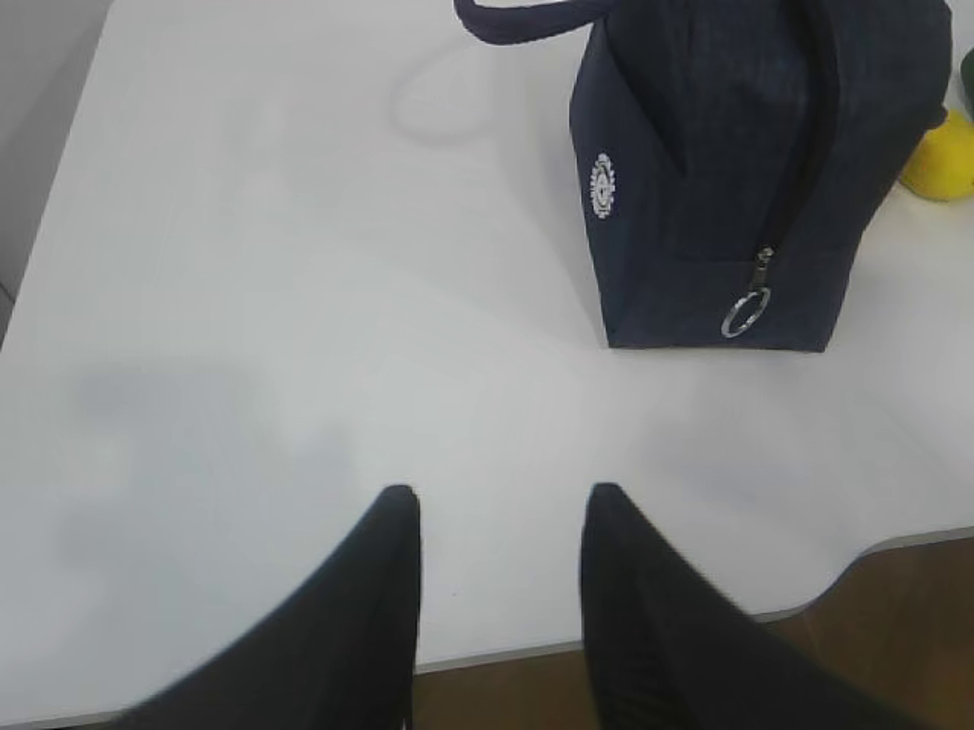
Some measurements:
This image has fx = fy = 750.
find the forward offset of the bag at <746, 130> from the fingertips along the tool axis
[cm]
25.4 cm.
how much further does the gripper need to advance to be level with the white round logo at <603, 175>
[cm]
35.6 cm.
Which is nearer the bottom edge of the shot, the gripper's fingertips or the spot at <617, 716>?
The spot at <617, 716>.
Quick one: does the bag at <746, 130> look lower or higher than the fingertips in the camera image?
Higher.
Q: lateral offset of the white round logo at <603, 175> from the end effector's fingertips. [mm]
Right 65 mm.
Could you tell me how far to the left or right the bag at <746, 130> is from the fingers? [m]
Right 0.113 m.
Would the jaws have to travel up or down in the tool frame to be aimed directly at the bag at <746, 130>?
Up.
